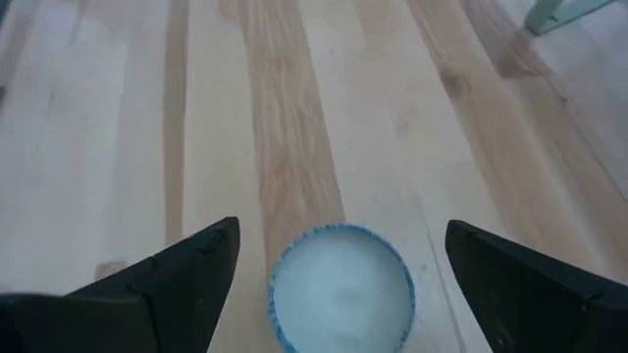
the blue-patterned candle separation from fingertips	4 centimetres
